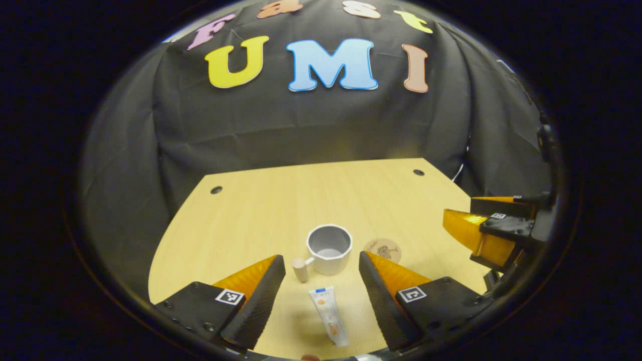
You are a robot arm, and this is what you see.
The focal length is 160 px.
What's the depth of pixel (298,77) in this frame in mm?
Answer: 555
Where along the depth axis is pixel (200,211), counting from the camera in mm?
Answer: 441
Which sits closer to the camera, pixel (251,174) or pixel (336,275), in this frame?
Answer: pixel (336,275)
